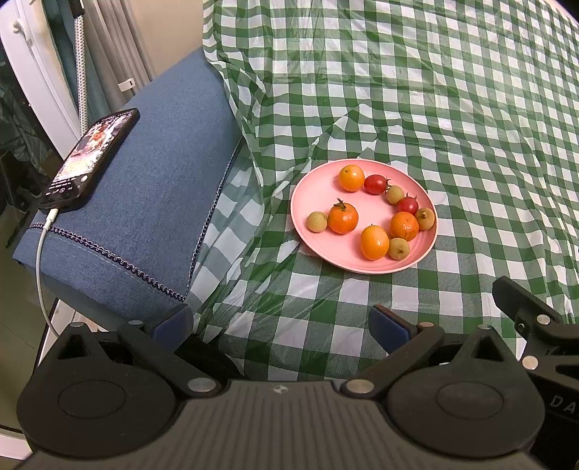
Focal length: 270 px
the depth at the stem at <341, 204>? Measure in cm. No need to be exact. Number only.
32
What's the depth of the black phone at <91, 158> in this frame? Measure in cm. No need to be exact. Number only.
22
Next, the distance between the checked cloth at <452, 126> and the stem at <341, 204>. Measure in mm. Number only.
383
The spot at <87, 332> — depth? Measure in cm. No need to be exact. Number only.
8
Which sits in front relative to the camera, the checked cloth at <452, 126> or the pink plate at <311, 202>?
pink plate
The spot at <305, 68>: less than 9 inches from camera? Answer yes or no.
No
